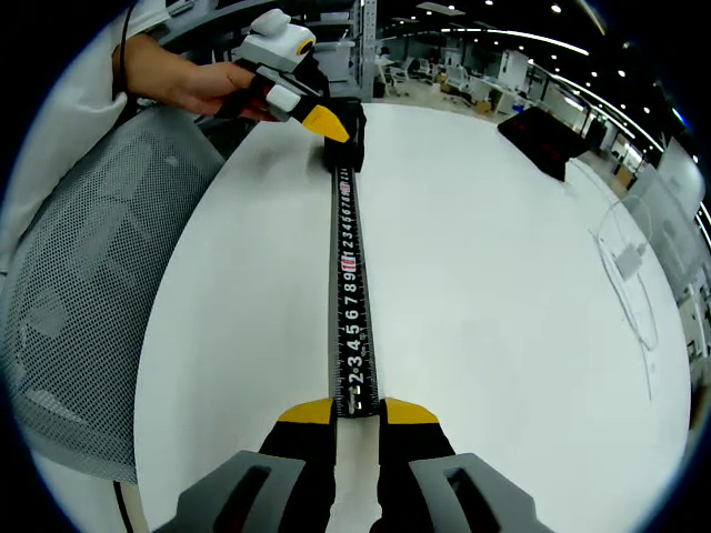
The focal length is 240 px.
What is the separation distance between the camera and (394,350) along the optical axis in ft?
0.47

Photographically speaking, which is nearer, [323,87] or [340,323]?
[340,323]

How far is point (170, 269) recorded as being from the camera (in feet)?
0.58

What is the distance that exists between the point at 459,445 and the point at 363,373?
78mm

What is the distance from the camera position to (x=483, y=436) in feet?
0.36

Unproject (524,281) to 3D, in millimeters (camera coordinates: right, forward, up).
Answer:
(147, 172, 0)

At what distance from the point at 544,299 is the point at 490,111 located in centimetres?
447.8

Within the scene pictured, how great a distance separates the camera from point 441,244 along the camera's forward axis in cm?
19.2

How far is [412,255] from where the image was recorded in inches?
7.26

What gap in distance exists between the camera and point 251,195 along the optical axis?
0.24 m

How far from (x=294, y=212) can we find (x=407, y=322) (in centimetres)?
14.7

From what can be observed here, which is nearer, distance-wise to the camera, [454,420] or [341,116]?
[454,420]

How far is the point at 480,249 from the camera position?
190mm

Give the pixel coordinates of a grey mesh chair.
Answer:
(90, 322)

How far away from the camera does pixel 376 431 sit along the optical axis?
0.383 feet

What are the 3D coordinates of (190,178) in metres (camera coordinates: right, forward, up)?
(-0.247, 0.254, 0.151)

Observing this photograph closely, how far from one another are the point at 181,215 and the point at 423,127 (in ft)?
1.44

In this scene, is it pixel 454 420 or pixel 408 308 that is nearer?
pixel 454 420
